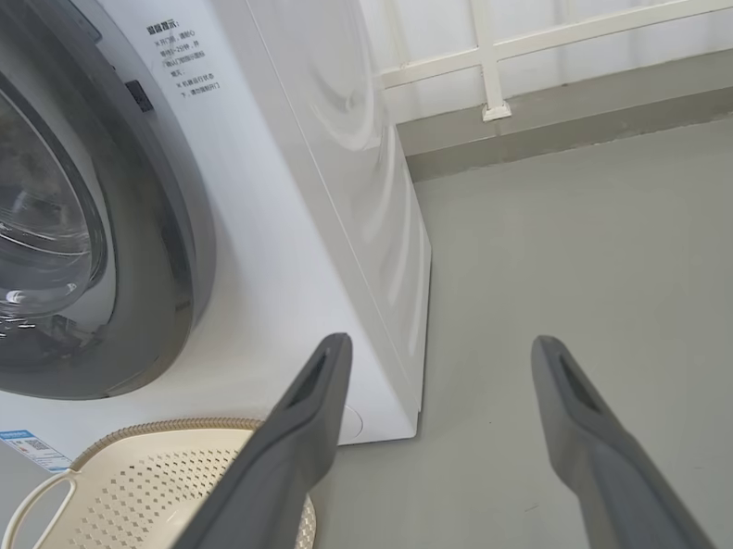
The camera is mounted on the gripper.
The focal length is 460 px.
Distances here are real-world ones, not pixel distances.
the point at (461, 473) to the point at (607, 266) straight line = 40.0 centimeters.
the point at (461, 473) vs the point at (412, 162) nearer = The point at (461, 473).
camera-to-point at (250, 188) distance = 36.2 centimeters.
